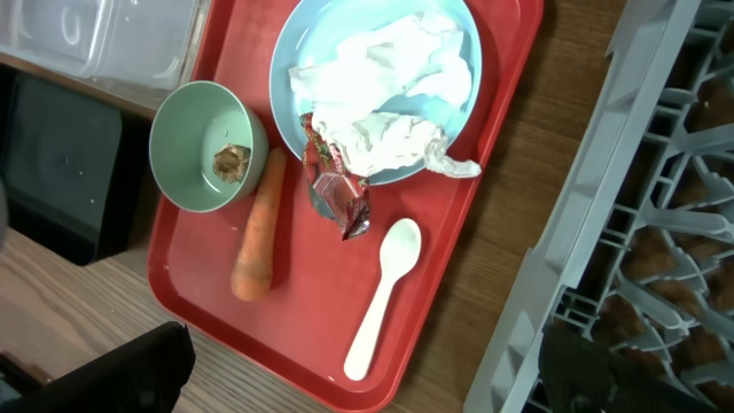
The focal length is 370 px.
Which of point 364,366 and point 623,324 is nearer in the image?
point 623,324

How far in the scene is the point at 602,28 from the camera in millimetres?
274

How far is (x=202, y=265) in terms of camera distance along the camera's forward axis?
0.400 meters

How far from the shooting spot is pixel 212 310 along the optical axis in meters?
0.399

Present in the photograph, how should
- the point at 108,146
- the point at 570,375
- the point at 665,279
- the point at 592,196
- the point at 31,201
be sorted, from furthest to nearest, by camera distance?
the point at 31,201 → the point at 108,146 → the point at 665,279 → the point at 592,196 → the point at 570,375

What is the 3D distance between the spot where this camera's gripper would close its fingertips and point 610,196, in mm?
164

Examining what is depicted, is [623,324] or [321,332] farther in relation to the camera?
[321,332]

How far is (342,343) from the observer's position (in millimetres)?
349

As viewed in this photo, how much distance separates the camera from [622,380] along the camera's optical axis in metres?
0.066

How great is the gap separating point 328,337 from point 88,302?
332 mm

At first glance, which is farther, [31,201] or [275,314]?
[31,201]

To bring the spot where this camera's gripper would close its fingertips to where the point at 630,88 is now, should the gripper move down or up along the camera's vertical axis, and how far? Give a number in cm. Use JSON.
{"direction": "up", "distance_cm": 9.8}

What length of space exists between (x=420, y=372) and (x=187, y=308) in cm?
25.8

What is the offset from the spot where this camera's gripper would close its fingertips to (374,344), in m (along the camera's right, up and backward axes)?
(0.010, -0.089, -0.236)

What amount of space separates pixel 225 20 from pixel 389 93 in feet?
0.677

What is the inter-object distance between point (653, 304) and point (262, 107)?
1.135 ft

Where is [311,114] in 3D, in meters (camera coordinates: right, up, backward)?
(-0.046, 0.081, -0.331)

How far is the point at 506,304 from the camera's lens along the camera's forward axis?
300mm

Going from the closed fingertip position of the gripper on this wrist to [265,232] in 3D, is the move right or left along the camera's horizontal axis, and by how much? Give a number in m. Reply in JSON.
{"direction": "left", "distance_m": 0.089}

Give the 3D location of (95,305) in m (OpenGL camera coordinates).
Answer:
(-0.334, -0.125, -0.460)

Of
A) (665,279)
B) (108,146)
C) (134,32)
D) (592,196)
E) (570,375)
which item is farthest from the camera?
(108,146)

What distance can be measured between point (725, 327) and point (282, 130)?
349mm

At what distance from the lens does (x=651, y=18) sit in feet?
0.675

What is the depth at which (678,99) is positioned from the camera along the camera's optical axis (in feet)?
0.799

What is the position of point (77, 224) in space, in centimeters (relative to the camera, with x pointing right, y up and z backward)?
(-35.5, -2.3, -45.8)

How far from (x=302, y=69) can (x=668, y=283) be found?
0.311 meters

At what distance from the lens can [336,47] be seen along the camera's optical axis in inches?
13.27
